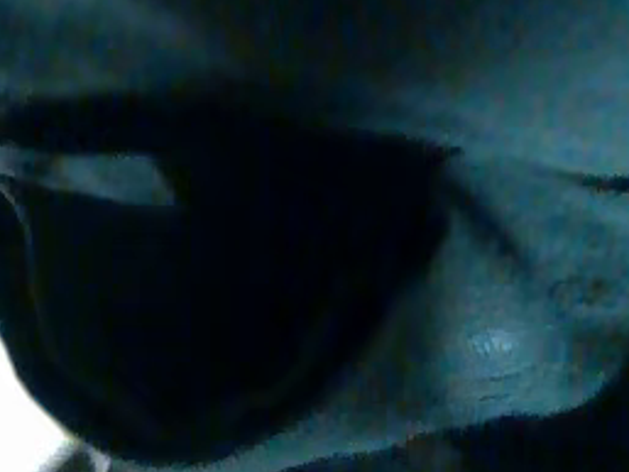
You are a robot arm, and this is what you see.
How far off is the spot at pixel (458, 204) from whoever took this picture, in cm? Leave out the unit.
7
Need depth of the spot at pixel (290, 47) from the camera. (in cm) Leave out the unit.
7
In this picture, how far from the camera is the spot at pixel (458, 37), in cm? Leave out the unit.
7
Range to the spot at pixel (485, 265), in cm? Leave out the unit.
8
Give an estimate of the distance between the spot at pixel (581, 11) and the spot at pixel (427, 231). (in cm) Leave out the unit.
2
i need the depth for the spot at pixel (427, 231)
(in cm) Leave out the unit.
7
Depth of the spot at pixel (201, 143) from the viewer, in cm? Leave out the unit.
8
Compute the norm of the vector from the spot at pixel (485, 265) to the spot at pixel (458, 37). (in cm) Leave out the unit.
2
